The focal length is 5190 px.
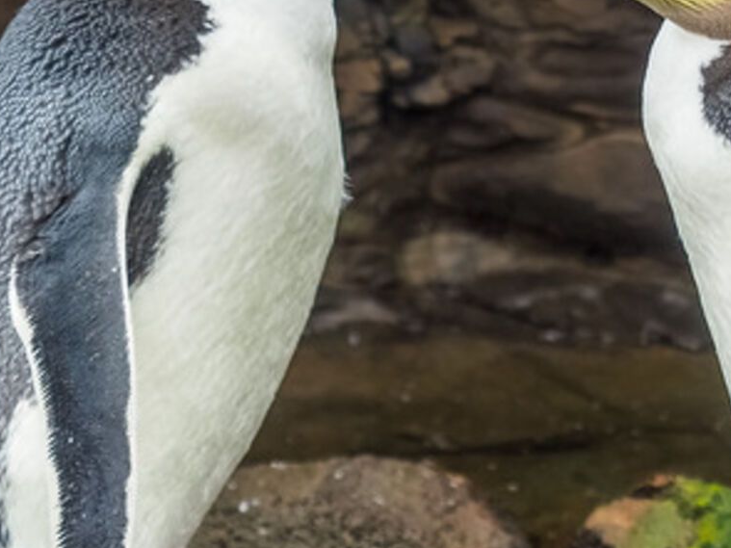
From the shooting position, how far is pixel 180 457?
750 cm

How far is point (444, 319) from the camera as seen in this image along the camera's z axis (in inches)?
455

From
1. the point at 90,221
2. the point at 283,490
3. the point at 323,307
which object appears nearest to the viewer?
the point at 90,221

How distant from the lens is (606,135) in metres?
11.5

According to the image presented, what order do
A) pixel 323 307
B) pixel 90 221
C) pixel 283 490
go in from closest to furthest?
pixel 90 221
pixel 283 490
pixel 323 307

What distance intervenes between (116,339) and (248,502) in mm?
2765

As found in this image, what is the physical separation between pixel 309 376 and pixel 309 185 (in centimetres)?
354

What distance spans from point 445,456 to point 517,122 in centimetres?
144

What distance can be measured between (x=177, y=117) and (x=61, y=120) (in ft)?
0.53

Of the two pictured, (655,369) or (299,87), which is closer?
(299,87)

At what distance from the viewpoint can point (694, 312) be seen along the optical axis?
447 inches

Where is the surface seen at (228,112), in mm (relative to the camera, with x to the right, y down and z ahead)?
(-190, -225, 7228)

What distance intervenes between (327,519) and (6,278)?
97.5 inches

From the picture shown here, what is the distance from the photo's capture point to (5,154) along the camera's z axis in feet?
23.6

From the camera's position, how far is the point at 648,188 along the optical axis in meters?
11.4

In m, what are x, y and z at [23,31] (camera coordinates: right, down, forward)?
(-0.49, -0.35, 7.49)

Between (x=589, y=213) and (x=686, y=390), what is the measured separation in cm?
75

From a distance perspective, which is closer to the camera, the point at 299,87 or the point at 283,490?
the point at 299,87

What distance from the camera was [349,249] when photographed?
11.6 meters

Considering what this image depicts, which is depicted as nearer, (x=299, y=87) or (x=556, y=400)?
(x=299, y=87)

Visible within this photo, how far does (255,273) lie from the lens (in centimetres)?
748

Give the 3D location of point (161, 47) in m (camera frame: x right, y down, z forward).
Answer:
(-0.28, -0.32, 7.25)

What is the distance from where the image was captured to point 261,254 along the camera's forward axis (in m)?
7.47
